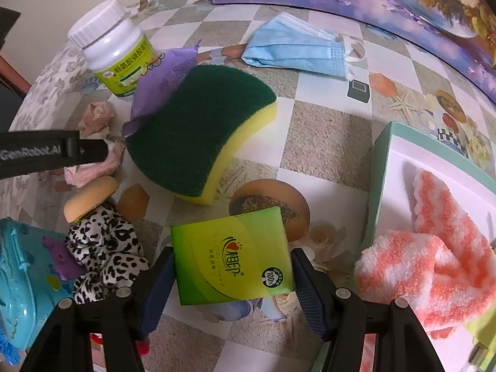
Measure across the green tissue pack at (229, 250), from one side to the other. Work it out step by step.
Real size ≈ 4.4 cm
Edges: (224, 217), (238, 300)
Size in pixels = √((238 - 224)² + (300 - 217)²) = 84 px
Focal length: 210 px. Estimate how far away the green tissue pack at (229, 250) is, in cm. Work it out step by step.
Distance from the camera = focal length · real size / size in pixels = 210 · 4.4 / 84 = 11.0 cm
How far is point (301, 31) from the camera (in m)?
0.144
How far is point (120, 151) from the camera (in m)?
0.168
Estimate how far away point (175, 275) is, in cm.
10.9
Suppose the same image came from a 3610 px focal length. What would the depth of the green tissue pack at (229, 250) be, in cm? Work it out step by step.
Distance from the camera = focal length · real size / size in pixels = 3610 · 4.4 / 84 = 189.1 cm
